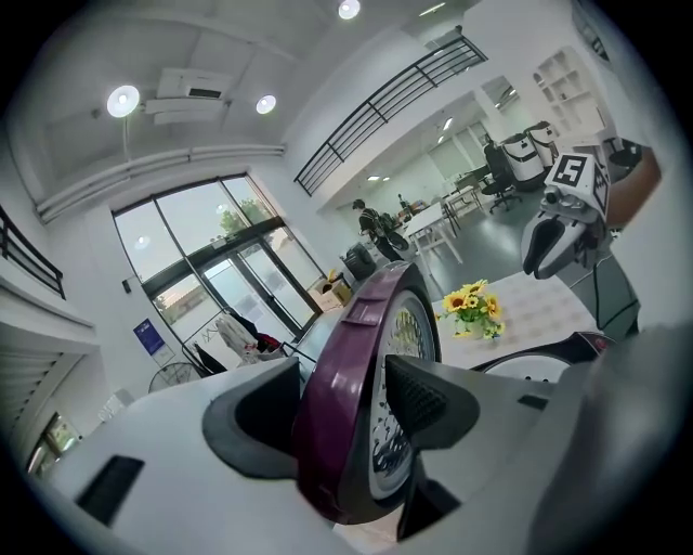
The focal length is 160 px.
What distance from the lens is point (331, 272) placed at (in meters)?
4.255

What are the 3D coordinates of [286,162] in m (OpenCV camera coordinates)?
(-1.828, -3.806, 4.554)

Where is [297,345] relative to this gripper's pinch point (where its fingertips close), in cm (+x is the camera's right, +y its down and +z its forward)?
(-99.8, 142.9, 327.5)

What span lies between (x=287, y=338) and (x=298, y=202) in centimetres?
382.2

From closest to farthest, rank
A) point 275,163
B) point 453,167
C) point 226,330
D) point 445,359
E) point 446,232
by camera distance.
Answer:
1. point 445,359
2. point 226,330
3. point 446,232
4. point 275,163
5. point 453,167

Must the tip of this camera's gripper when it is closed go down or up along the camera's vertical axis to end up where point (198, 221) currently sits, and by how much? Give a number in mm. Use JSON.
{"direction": "up", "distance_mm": 1247}

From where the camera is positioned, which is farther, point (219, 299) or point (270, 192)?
point (270, 192)

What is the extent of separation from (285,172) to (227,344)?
5.015m

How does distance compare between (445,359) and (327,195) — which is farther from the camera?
(327,195)

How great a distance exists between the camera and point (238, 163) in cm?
343.0

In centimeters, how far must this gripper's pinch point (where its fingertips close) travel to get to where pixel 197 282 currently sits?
345.0

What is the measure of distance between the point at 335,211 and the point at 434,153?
18.536 ft

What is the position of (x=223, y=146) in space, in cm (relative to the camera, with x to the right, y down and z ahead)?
(-283.6, -314.2, 275.6)

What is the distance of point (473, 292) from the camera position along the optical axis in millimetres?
438

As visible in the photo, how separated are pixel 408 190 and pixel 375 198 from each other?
1640 millimetres

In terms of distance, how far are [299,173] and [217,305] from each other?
4375mm

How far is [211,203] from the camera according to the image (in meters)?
3.018

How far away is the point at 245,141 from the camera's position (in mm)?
3446

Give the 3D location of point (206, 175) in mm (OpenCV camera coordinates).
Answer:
(-3319, -2519, 2904)

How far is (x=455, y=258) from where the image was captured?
2.262 metres

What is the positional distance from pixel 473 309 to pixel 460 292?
8.2 centimetres

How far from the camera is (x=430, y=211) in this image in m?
2.365

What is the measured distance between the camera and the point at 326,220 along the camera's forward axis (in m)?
5.166

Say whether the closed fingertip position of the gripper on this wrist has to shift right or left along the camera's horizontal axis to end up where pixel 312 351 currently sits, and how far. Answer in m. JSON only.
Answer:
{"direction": "left", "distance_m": 0.557}

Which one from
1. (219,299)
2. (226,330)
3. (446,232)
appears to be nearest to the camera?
(226,330)

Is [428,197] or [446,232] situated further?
[428,197]

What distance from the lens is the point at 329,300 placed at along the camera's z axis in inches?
148.08
